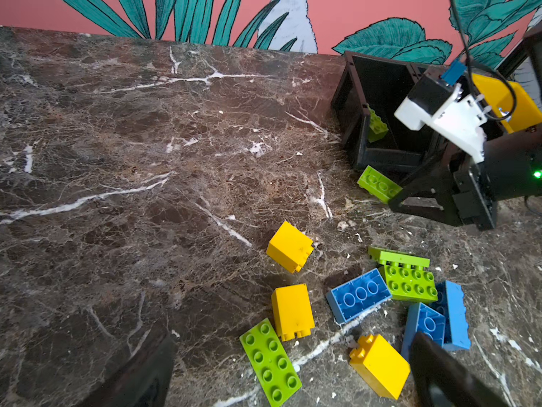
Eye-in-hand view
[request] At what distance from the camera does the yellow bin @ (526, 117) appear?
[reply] 440mm.
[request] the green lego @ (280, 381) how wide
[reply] 31mm.
